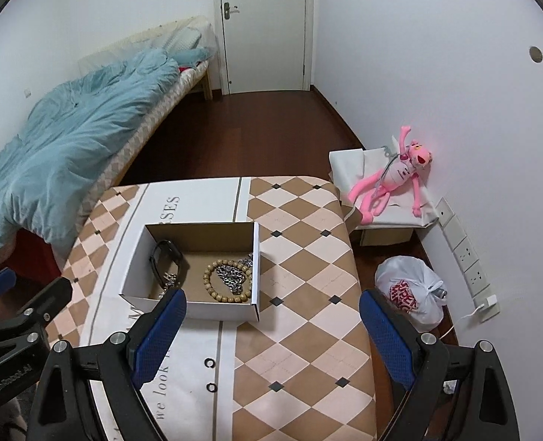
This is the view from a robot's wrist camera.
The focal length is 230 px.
How much distance separates the camera from the spot at pixel (277, 304)?
Options: 1.0 ft | 0.5 ft
Answer:
1.0 ft
How much distance separates the camera from the spot at pixel (238, 132)?
Options: 5.1 ft | 15.1 ft | 26.0 ft | 8.7 ft
Answer:
5.1 ft
How much distance separates the camera from the spot at pixel (217, 155)?
Options: 4.4 ft | 9.4 ft
Answer:
4.4 ft
How much distance separates the camera from the spot at pixel (272, 117)?
Options: 5.6 ft | 3.9 ft
Answer:
5.6 ft
